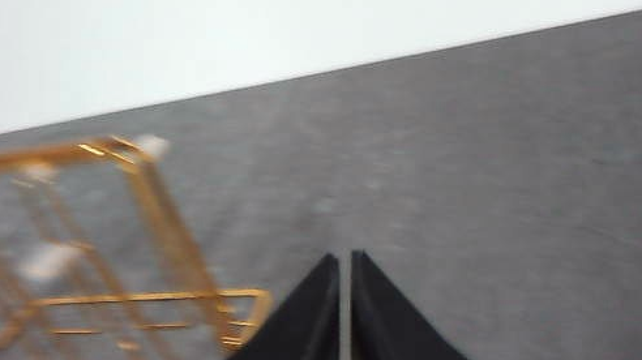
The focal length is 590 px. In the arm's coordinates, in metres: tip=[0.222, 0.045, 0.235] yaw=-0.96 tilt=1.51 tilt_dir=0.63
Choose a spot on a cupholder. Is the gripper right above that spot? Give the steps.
Cupholder: pixel (59, 265)
Where the gripper would land: below the picture
Gap right in the picture ≈ -0.169 m
Gap up in the picture ≈ 0.142 m
Picture right, in the arm's axes = (cos(yaw), sin(yaw)) = (cos(-0.96), sin(-0.96)) = (0.574, -0.819)
Picture up, in the arm's axes = (-sin(yaw), cos(yaw)) = (0.819, 0.574)
Move = gap right × picture right + gap up × picture up = -0.169 × (0.574, -0.819) + 0.142 × (0.819, 0.574) = (0.019, 0.220) m
Goal = tip + move = (0.222, 0.045) + (0.019, 0.220) = (0.241, 0.265) m
Length of the move = √(0.019² + 0.220²) = 0.221 m
Lined up (within 0.02 m)? 0.221 ≥ 0.02, so no
